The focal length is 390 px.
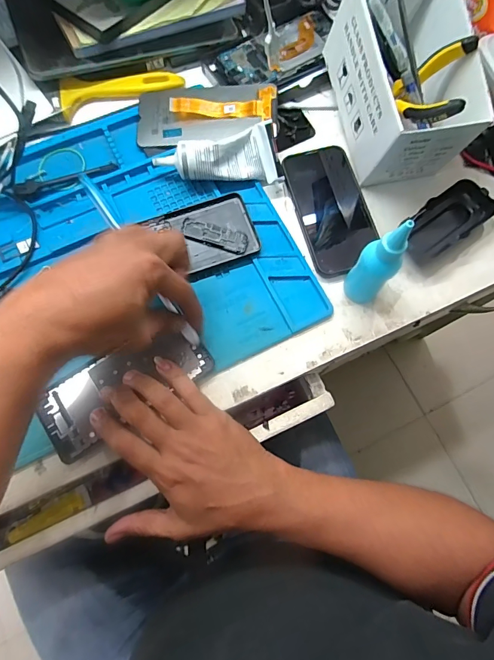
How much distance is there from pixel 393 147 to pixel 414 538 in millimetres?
355

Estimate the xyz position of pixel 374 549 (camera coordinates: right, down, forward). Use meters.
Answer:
(0.110, 0.190, 0.335)

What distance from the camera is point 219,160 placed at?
408mm

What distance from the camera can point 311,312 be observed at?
0.394 meters

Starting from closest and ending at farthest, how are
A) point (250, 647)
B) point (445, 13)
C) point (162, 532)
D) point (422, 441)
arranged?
point (250, 647), point (162, 532), point (445, 13), point (422, 441)

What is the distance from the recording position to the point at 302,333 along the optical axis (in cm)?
38.8

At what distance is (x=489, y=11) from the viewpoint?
0.421 meters

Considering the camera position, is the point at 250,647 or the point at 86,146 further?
the point at 86,146

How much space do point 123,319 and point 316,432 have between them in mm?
371

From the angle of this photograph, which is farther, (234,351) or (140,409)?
(234,351)

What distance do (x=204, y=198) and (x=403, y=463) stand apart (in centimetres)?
96.8

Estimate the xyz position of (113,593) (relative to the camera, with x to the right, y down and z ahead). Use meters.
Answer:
(-0.165, 0.324, 0.478)

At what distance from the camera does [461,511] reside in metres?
0.360

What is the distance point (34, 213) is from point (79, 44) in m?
0.196

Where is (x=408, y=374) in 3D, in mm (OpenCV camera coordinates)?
(466, 128, 1116)

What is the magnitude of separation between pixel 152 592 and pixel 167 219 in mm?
449

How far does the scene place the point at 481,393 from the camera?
1198 millimetres

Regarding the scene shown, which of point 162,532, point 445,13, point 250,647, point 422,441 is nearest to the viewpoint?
point 250,647

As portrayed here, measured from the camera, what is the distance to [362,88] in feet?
1.285

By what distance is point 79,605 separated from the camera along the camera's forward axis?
0.469 metres

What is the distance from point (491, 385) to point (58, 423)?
124.5cm

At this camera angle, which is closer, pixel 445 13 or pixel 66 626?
pixel 445 13

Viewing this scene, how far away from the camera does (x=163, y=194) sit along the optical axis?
429mm
